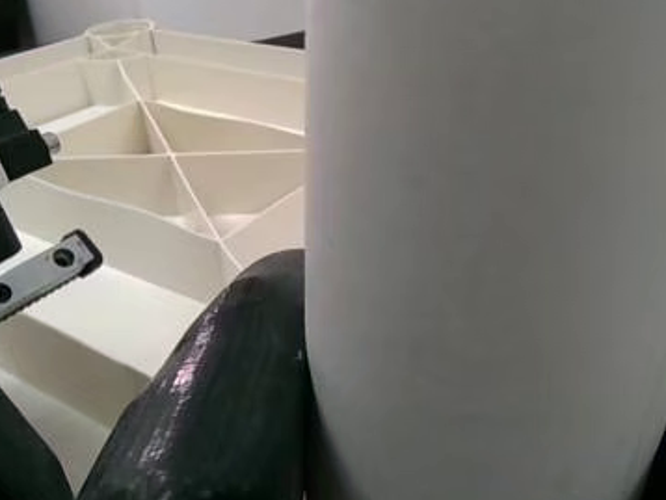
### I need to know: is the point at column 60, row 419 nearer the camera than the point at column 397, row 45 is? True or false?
False

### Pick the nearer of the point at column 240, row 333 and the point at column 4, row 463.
The point at column 240, row 333

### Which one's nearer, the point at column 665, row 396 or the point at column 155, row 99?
The point at column 665, row 396

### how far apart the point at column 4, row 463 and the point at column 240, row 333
18.0 centimeters

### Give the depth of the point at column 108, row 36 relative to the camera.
57.0 centimeters

